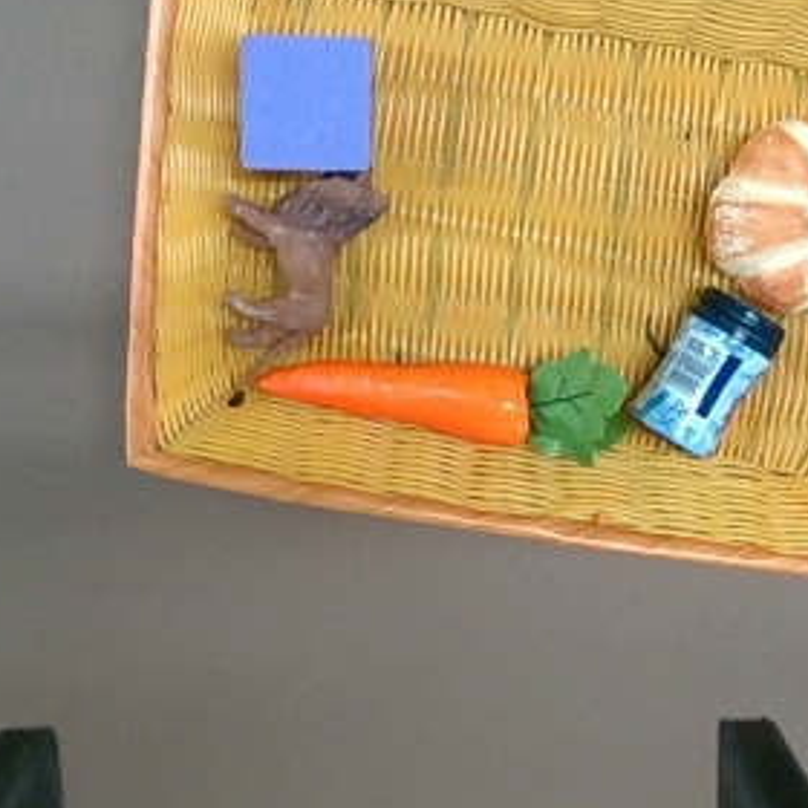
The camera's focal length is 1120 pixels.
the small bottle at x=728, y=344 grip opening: 43mm
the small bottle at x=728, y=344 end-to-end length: 76mm
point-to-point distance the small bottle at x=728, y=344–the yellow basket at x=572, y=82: 156mm
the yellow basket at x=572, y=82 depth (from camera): 577mm
